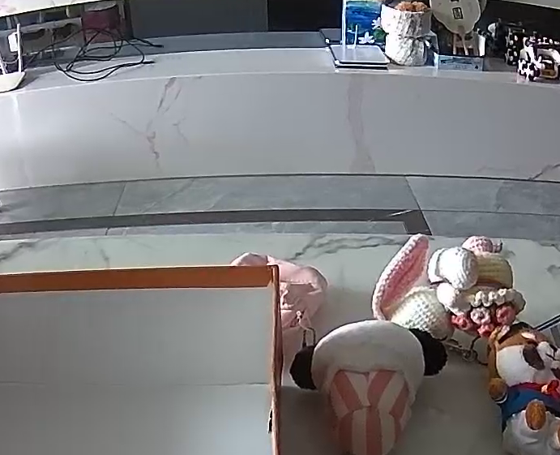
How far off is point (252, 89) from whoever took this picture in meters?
~1.59 meters.
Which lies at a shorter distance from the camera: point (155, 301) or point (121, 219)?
Point (155, 301).
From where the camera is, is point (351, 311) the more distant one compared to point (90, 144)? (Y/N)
N.
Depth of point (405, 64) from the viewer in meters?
~1.65 meters.
